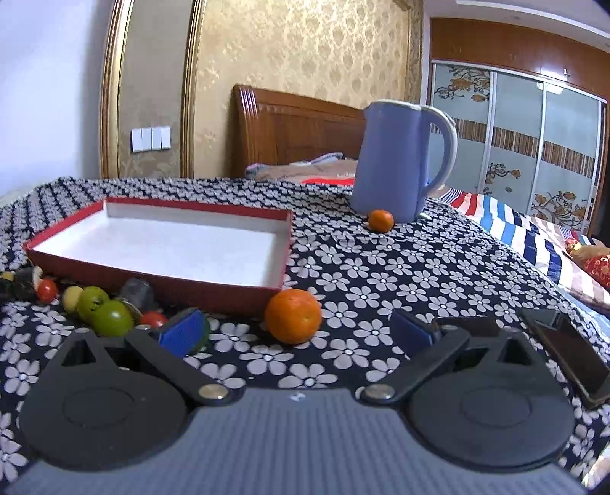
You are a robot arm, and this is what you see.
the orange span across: 44 mm
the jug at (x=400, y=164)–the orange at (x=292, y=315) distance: 403 mm
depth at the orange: 203 mm
